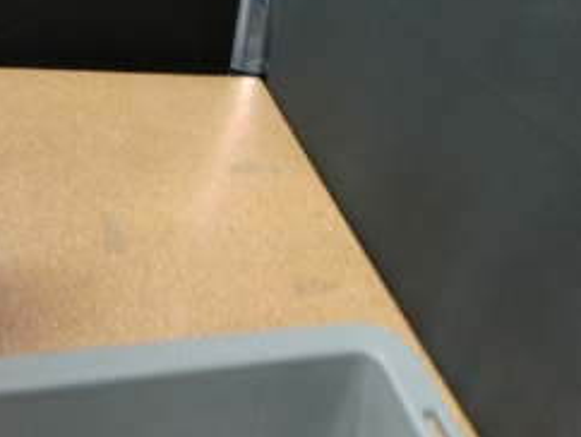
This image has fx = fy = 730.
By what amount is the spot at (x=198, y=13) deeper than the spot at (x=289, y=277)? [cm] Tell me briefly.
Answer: Approximately 24.2 centimeters.
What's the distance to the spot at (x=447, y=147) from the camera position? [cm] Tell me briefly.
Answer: 49.1 centimeters from the camera.
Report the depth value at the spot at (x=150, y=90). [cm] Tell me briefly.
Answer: Estimated at 75.4 centimeters.
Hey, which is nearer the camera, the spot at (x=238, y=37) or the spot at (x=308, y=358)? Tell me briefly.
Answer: Closer: the spot at (x=308, y=358)
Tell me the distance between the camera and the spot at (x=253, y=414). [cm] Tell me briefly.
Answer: 28.5 centimeters, roughly.
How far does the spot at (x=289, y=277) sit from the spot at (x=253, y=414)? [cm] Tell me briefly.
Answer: Looks like 28.0 centimeters.
